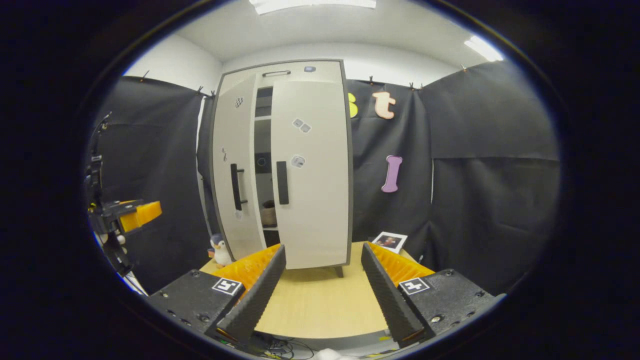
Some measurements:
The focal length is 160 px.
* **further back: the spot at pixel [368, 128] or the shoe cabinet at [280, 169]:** The spot at pixel [368, 128]
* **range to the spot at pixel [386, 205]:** 1096 millimetres
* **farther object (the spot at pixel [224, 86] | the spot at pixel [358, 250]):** The spot at pixel [358, 250]
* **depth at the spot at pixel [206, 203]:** 1057 millimetres
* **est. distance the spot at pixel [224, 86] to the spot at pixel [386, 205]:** 1261 millimetres
